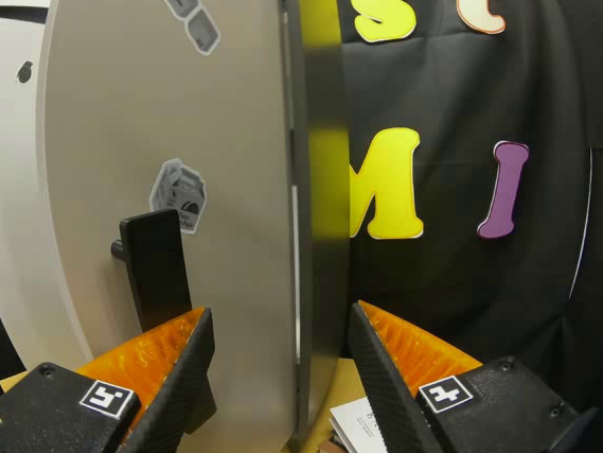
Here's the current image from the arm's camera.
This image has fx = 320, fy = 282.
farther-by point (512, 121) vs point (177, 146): 507 millimeters
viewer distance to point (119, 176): 136 millimeters
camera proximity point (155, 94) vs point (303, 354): point (155, 94)
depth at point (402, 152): 786 millimeters
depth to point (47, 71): 82 millimeters
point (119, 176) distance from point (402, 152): 763 millimeters
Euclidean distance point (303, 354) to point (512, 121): 821 millimeters
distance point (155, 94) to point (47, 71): 71 millimeters
